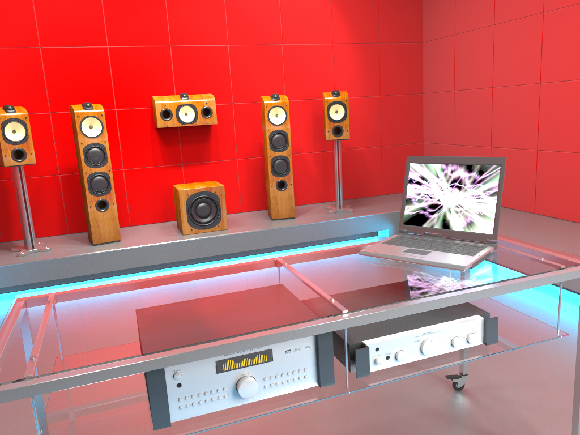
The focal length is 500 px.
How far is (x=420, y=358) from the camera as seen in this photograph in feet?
4.32

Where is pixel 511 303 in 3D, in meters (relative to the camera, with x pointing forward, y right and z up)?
(2.88, 1.27, -0.50)

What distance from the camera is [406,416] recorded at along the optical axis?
1.90 m

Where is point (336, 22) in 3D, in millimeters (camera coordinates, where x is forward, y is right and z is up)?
(4700, 432, 1821)

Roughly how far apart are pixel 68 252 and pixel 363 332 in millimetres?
2900

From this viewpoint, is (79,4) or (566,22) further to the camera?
(79,4)

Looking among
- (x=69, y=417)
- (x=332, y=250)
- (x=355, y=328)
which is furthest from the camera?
(x=332, y=250)

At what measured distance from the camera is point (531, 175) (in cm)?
396

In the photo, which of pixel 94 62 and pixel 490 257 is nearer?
pixel 490 257

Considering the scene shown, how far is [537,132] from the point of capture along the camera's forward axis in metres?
3.85

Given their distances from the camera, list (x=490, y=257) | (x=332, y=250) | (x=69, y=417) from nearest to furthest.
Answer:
(x=69, y=417) < (x=490, y=257) < (x=332, y=250)

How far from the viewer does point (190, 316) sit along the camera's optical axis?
3.92 feet

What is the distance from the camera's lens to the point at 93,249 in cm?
366

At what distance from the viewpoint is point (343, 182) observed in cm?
501

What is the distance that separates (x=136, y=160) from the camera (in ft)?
14.1

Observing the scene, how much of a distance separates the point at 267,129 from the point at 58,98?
1.68m

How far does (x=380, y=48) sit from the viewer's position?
4.90 metres

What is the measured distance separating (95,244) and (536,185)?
342 centimetres

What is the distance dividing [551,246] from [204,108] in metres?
2.79

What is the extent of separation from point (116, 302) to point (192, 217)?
2654 mm

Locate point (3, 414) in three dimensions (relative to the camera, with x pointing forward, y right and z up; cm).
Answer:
(207, -118, -81)

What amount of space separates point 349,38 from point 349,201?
1558 mm
